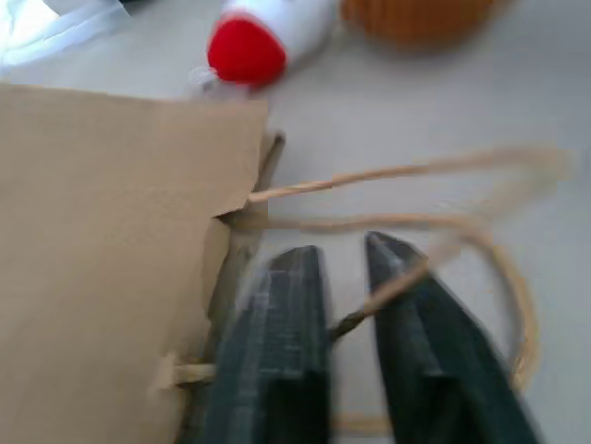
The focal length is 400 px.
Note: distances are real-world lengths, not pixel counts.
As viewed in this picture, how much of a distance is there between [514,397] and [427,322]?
1.6 centimetres

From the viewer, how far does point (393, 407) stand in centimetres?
6.8

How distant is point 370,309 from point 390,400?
0.016m

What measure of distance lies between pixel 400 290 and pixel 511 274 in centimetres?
7.9

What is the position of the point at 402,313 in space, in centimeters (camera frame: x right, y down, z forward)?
(1.8, 1.6, 6.6)

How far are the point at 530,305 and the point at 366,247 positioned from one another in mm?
69

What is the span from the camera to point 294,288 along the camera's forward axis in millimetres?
72

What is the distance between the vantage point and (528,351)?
0.114 meters

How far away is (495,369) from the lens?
59mm

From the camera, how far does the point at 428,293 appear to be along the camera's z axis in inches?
2.76

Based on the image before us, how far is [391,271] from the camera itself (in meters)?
0.075

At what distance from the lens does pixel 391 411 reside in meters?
0.070

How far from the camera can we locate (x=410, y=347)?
0.061m

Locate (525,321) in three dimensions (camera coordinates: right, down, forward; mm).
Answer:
(71, 31, 119)

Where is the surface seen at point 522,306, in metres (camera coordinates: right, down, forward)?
(0.072, 0.027, 0.123)

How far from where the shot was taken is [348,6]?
225 mm
